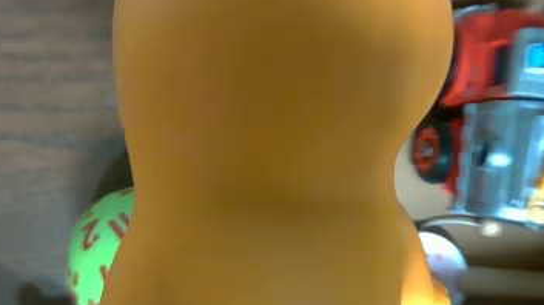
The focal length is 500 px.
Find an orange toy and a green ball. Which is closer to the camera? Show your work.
Orange toy: pixel (284, 194), depth ~ 7.6 cm
Green ball: pixel (104, 224), depth ~ 19.4 cm
Compare the depths: 7.6 < 19.4
Closer to the camera: orange toy
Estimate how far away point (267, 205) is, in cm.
7.5
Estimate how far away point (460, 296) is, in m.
0.27
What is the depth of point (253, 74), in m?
0.07
